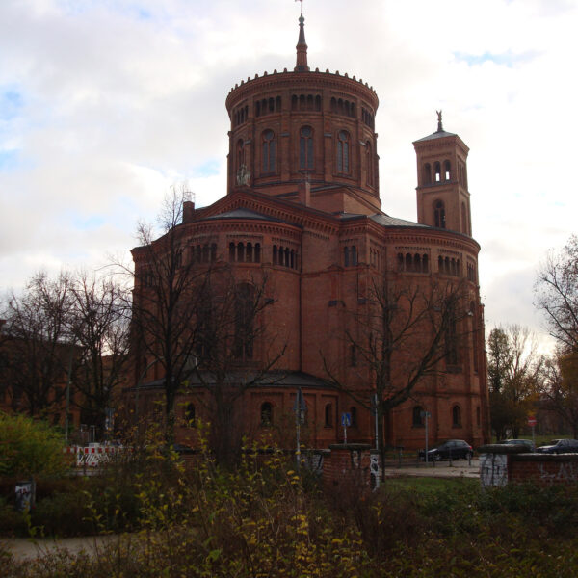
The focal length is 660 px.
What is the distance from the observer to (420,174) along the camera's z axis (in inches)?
2203

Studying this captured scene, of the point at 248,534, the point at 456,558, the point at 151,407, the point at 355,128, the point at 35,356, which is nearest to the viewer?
the point at 248,534

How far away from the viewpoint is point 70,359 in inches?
1332

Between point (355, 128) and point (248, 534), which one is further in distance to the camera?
point (355, 128)

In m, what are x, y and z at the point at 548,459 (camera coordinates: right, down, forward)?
(5.36, 3.51, 13.71)

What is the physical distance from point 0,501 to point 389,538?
8571 millimetres

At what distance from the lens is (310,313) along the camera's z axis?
139 feet

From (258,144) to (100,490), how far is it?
135 ft

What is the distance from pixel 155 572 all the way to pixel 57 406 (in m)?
40.9

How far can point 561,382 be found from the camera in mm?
61000

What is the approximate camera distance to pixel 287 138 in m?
50.3

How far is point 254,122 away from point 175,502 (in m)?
47.2

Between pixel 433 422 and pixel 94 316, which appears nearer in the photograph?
pixel 94 316

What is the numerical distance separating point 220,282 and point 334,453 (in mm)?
20290

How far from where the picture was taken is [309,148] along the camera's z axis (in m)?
51.0

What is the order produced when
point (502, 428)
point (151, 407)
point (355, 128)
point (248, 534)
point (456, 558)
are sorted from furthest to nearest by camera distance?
point (502, 428), point (355, 128), point (151, 407), point (456, 558), point (248, 534)

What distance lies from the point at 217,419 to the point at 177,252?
9370 mm

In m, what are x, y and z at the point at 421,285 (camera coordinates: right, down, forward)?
(8.95, -0.23, 44.91)

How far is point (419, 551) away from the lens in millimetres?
9047

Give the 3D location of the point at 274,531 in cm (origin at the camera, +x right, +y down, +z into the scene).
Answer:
(-17, 282, 772)

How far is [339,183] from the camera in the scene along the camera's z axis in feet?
165

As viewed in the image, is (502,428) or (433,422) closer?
(433,422)

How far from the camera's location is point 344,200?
47.8 m
